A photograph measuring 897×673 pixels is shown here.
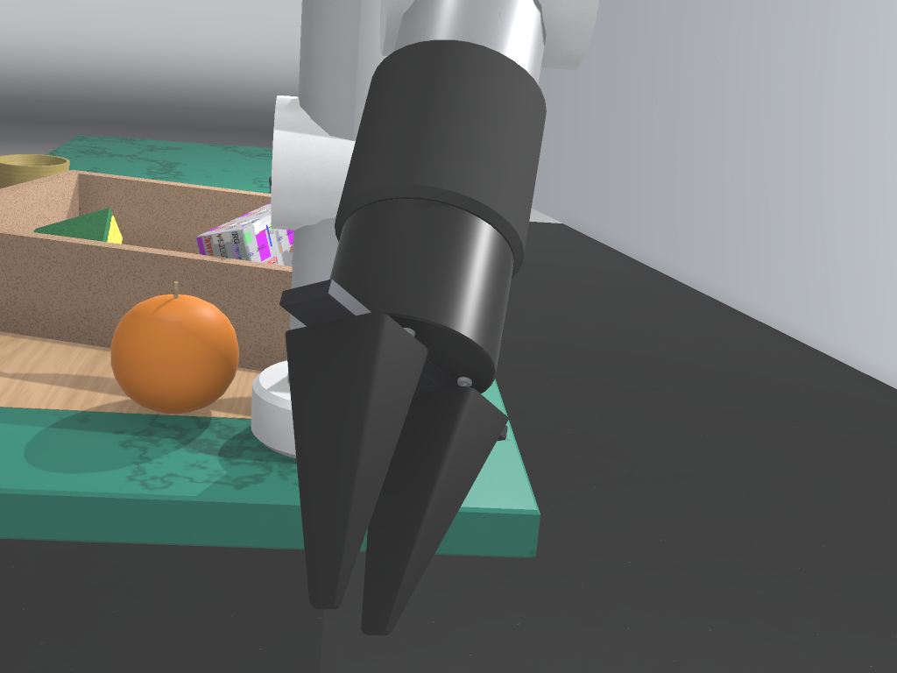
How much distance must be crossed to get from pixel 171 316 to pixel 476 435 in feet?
1.19

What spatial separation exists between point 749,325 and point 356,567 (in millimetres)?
2230

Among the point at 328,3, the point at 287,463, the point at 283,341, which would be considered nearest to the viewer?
the point at 328,3

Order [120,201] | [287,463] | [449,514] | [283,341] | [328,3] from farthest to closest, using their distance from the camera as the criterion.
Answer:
[120,201]
[283,341]
[287,463]
[328,3]
[449,514]

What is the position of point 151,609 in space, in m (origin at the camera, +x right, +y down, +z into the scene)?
(-0.498, 0.457, 1.944)

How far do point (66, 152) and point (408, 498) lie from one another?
140.6 cm

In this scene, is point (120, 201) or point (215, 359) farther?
point (120, 201)

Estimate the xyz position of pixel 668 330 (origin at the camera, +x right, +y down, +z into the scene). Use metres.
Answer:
(0.725, -0.019, 3.820)

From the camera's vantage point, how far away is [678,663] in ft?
6.28

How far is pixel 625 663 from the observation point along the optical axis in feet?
6.24

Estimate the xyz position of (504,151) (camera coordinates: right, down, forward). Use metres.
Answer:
(0.019, -0.064, 0.403)

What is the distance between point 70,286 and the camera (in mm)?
837

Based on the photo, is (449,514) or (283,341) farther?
(283,341)

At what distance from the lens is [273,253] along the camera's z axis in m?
0.87

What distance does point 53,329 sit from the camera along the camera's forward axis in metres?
0.85

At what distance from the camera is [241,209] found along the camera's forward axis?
105.7cm

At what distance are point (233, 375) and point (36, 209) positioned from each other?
0.39 m

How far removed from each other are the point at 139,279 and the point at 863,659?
5.205ft

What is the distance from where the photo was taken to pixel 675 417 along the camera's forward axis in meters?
3.04

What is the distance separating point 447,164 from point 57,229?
0.66m

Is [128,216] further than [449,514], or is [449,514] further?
[128,216]

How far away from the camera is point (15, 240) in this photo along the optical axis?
836mm

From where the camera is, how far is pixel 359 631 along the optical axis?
1931 millimetres
